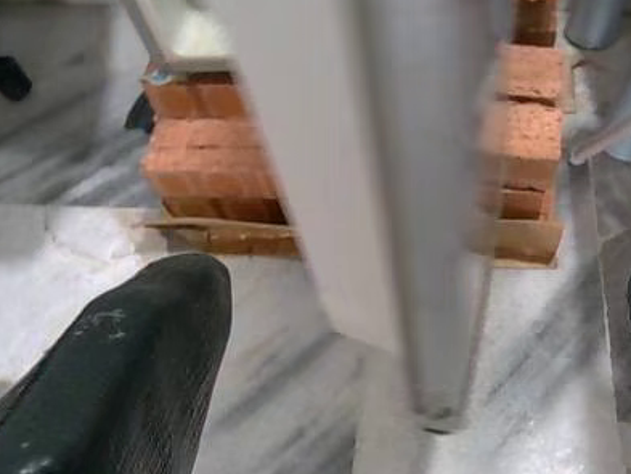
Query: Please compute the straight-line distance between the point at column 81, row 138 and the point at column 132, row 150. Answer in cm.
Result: I'd say 10.1 centimeters.
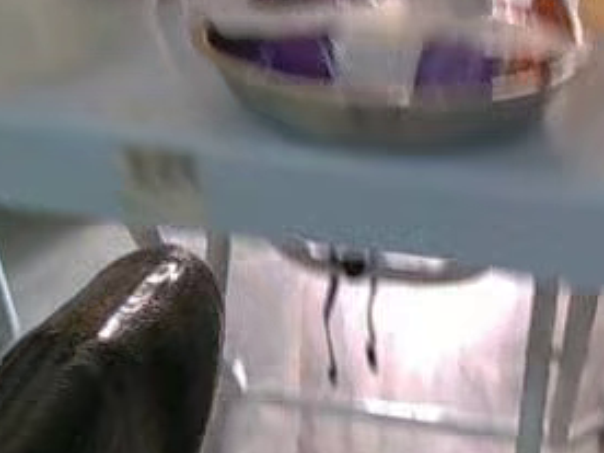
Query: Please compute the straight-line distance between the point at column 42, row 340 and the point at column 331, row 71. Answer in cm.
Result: I'd say 28.1 centimeters.
